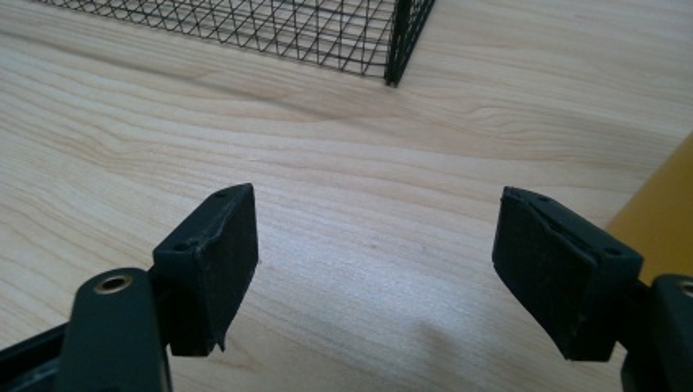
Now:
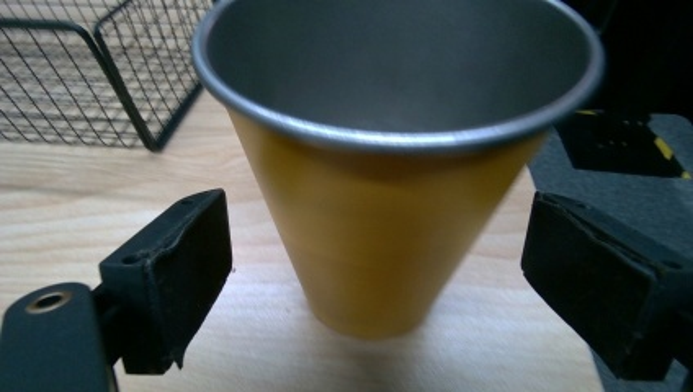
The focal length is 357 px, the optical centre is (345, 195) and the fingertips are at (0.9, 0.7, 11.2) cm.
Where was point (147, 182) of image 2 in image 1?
[390, 116]
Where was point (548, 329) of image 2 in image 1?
out of view
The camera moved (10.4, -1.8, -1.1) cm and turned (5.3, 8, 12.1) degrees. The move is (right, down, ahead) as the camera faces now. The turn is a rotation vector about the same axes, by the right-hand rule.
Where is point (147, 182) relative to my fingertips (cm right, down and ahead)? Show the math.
Match in image 1: (390, 116)
Lens distortion: small
Corrected for the turn = (390, 116) rotated by (-5.3, -8, -12.1) degrees = (326, 148)
Disparity in x = 326 - 147 = 179 px
Pixels from centre = 326 - 345 = -19 px
Depth = (focal length * move right - pixels from centre * move ahead) / disparity = (357 * 10.4 - (-19) * (-1.1)) / 179 = (3712.8 - 20.9) / 179 = 3691.9 / 179 = 20.6 cm
Right of the camera = (x - centre x) * depth / focal length = (147 - 345) * 20.6 / 357 = -11.4 cm
Down from the camera = (y - centre y) * depth / focal length = (182 - 195) * 20.6 / 357 = -0.8 cm
Offset = (right, down, depth) - fingertips = (-11.4, -0.8, 20.6) - (0.9, 0.7, 11.2) = (-12.3, -1.5, 9.4) cm
Between the fingers? no
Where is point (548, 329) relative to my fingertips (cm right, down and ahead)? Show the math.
Match in image 1: out of view, so can't triangulate
Depth ~ 14.4 cm
Right of the camera = (x - centre x) * depth / focal length = (548 - 345) * 14.4 / 357 = 8.2 cm
Down from the camera = (y - centre y) * depth / focal length = (329 - 195) * 14.4 / 357 = 5.4 cm
Offset = (right, down, depth) - fingertips = (8.2, 5.4, 14.4) - (0.9, 0.7, 11.2) = (7.3, 4.7, 3.2) cm
Between the fingers? no
